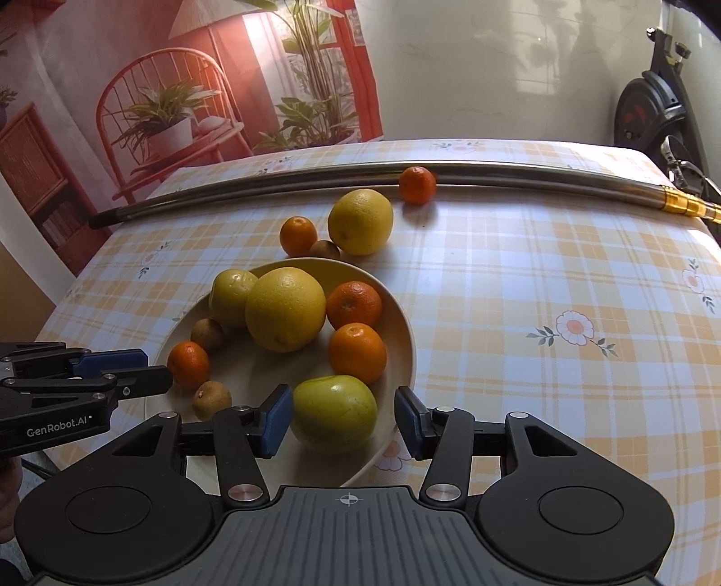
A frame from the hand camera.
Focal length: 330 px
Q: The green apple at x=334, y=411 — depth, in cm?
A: That's 13.9 cm.
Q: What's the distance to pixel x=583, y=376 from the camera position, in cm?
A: 18.1 cm, roughly.
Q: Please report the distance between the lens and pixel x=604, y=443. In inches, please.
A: Approximately 5.9 in.
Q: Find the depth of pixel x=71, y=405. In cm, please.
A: Pixel x=71, y=405 sits about 11.3 cm away.
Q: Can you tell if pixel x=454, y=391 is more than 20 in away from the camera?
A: no
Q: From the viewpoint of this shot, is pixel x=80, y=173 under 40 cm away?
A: no
